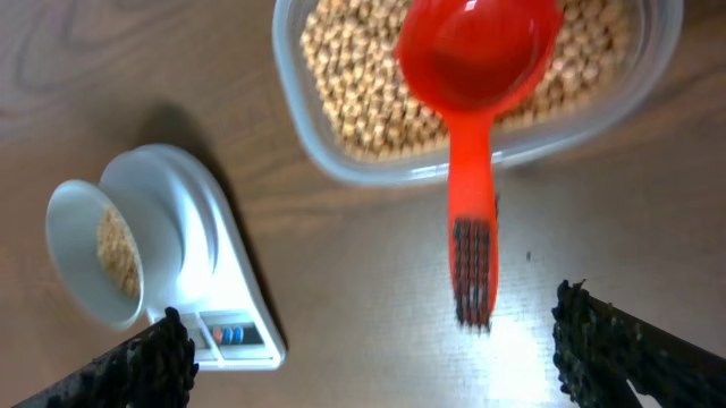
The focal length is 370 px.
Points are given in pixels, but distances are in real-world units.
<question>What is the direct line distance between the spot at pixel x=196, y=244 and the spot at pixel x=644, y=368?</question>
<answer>approx. 29.9 cm</answer>
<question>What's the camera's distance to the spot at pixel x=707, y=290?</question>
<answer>approx. 19.3 cm</answer>
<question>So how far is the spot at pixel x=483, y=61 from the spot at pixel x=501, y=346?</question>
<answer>approx. 18.6 cm</answer>
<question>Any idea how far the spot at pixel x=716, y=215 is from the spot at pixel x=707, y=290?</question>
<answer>approx. 4.1 cm</answer>
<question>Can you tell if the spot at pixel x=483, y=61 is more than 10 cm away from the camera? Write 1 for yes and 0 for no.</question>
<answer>1</answer>
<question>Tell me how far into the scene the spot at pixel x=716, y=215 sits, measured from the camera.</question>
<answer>approx. 18.5 cm</answer>
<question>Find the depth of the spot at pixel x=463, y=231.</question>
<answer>approx. 15.9 cm</answer>
